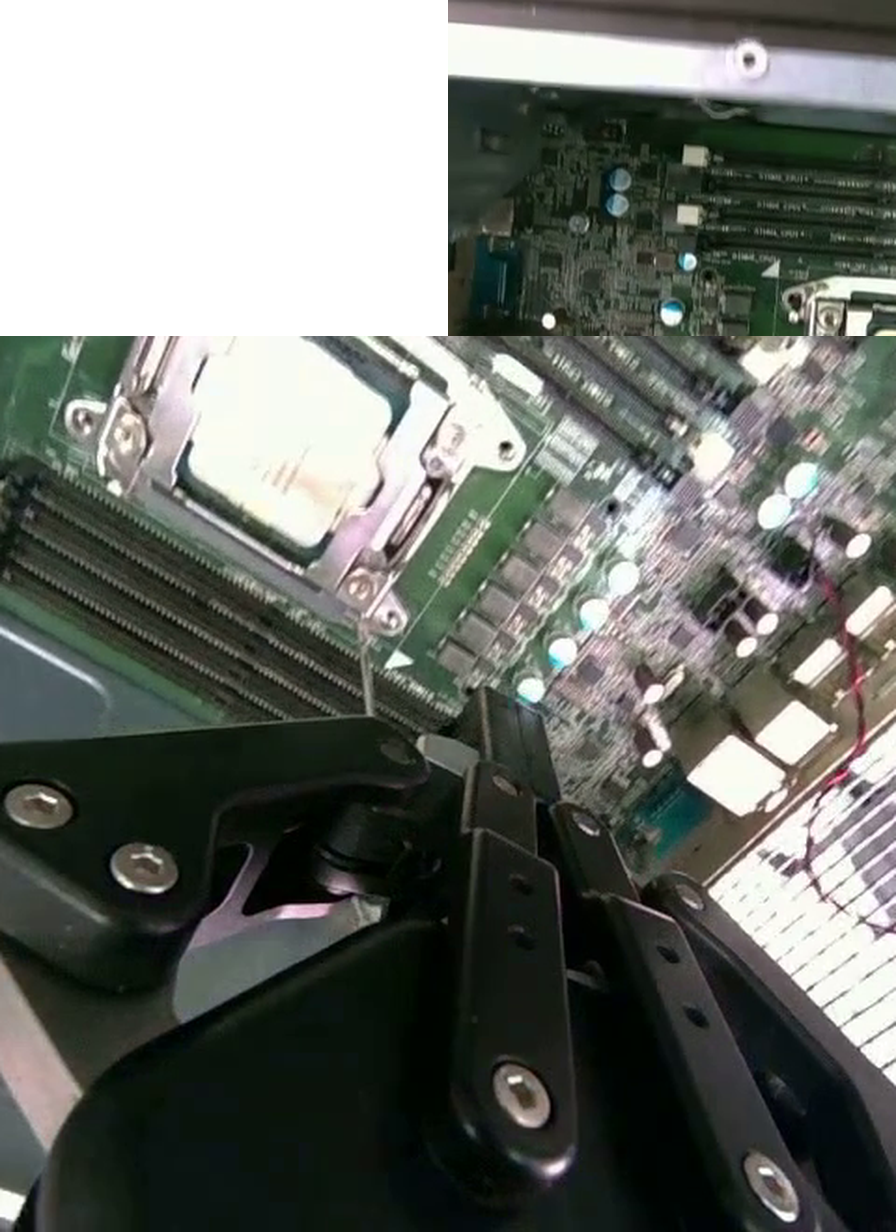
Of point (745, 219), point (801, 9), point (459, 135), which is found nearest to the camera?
point (801, 9)

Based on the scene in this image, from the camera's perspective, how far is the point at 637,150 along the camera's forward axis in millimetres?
234

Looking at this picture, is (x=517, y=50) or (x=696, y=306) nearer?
(x=517, y=50)

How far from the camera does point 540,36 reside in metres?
0.08

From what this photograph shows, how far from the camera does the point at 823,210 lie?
0.23 m

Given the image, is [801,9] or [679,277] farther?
[679,277]

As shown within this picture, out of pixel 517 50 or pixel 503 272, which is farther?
pixel 503 272

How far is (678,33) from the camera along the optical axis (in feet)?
0.27

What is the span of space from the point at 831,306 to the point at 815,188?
0.04 metres

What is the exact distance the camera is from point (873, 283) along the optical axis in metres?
0.23

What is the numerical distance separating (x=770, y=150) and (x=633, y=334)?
0.281ft

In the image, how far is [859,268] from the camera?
0.23 meters

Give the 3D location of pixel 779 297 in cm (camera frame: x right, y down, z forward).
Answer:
(4.0, 4.8, 23.0)

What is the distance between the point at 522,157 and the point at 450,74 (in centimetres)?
9.4

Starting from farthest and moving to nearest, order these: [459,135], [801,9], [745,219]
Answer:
[745,219]
[459,135]
[801,9]

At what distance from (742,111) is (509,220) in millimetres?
88

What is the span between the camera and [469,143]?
5.41 inches

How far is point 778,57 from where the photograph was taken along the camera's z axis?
81 mm

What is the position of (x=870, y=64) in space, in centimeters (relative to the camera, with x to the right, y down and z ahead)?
(2.6, -1.4, 8.1)

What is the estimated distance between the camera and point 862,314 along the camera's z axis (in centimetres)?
22.2

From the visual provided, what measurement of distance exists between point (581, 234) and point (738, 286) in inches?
2.44

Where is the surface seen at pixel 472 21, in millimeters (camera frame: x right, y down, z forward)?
(-27, -20, 84)
